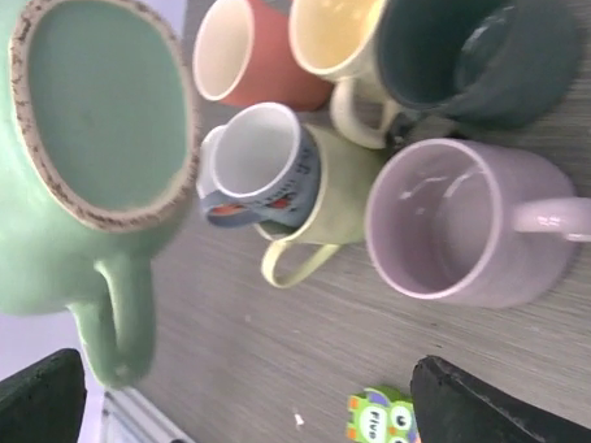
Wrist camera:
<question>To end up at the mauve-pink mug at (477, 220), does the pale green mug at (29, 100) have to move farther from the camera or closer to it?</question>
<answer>farther</answer>
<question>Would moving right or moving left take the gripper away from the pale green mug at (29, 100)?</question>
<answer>right</answer>
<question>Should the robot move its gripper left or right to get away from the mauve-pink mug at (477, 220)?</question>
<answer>left</answer>
